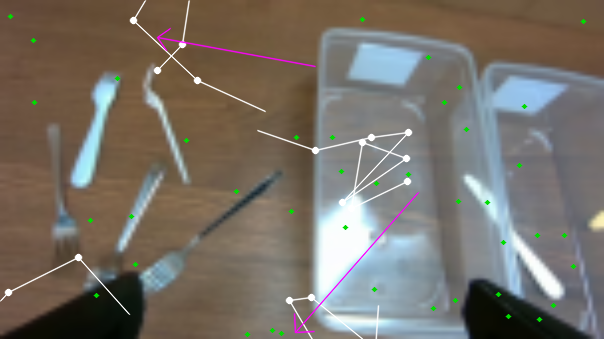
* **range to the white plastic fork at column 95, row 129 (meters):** 0.400
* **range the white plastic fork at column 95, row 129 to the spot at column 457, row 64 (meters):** 0.448
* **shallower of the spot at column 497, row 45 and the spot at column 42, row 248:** spot at column 42, row 248
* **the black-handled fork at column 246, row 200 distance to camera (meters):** 0.393
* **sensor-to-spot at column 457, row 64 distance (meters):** 0.402
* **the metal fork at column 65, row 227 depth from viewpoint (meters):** 0.356
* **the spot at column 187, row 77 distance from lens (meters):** 0.447
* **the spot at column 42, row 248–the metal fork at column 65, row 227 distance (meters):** 0.029
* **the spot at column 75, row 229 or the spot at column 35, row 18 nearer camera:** spot at column 75, row 229
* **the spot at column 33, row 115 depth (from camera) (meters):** 0.401
